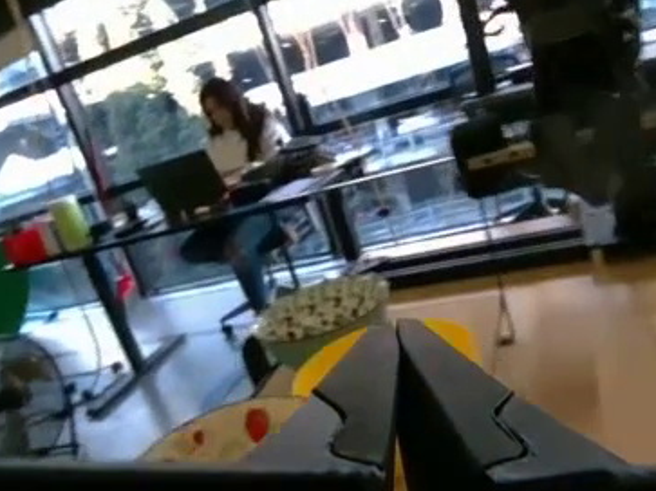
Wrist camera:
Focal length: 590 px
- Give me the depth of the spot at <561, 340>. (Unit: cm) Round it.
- 52cm
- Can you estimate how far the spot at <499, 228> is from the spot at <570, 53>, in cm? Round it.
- 42cm
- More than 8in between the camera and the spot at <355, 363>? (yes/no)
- no
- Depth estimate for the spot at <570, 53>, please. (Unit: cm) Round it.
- 41cm
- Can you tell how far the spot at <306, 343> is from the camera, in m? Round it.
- 0.46m
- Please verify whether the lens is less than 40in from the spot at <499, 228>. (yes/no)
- yes
